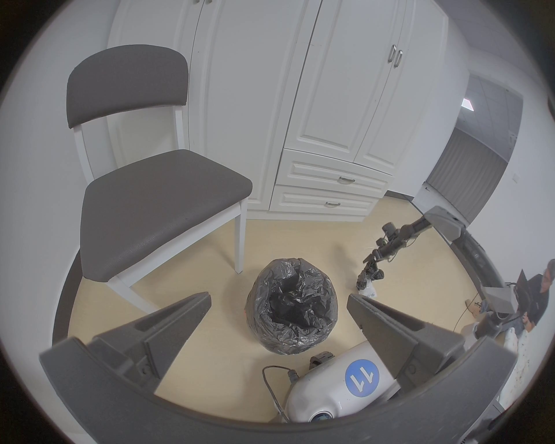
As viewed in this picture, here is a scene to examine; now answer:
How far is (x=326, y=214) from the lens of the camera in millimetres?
995

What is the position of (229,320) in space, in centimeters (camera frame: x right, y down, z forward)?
(-17.5, 36.4, 48.1)

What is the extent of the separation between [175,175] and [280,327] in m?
0.445

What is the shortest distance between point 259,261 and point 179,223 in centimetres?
52.0

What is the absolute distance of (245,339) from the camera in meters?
0.442

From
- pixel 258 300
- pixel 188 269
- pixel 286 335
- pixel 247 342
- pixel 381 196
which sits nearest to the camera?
pixel 286 335

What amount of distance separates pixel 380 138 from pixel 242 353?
1150mm

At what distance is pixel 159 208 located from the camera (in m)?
0.231

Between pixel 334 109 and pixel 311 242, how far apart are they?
0.695 metres

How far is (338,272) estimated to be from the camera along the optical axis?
0.741 metres

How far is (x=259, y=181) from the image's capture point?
722mm

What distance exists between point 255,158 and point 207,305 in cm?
64.6

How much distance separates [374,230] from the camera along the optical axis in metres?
1.103

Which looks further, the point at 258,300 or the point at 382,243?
the point at 382,243

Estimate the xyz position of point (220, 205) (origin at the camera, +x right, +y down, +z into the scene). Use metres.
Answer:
(-0.112, -0.035, 0.288)

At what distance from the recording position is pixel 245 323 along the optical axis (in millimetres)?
487

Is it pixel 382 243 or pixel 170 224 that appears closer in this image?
pixel 170 224

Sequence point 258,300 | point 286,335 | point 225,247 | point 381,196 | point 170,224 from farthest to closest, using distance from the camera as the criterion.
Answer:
point 381,196 → point 225,247 → point 258,300 → point 286,335 → point 170,224

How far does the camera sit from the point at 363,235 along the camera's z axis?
3.358ft

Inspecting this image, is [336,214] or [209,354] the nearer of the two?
[209,354]

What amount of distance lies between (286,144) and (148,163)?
0.528m

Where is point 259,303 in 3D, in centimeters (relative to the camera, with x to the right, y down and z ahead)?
(-4.3, 19.8, 33.9)

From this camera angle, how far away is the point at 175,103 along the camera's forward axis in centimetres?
35.1
